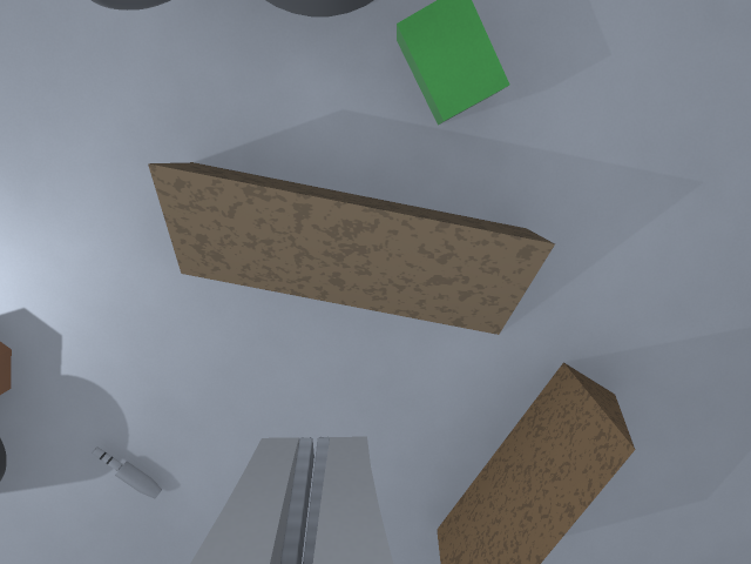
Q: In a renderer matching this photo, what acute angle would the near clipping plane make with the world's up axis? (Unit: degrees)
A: 76 deg
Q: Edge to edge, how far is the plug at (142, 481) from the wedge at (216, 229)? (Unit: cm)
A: 8.9 centimetres
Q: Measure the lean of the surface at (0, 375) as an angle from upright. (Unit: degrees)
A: 0 deg
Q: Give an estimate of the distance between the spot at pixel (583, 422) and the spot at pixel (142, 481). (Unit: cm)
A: 18.7 centimetres
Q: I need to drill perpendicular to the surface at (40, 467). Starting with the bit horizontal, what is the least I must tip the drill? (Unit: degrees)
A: 90 deg
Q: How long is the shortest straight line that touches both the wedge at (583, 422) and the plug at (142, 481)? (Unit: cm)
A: 12.6 centimetres
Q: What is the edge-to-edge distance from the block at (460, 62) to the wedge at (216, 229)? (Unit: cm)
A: 3.2 centimetres
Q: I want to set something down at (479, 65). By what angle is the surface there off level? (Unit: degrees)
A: 0 deg
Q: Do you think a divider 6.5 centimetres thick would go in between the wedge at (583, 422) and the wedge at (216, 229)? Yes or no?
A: no
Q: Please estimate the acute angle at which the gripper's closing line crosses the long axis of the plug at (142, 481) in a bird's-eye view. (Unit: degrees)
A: 40 deg
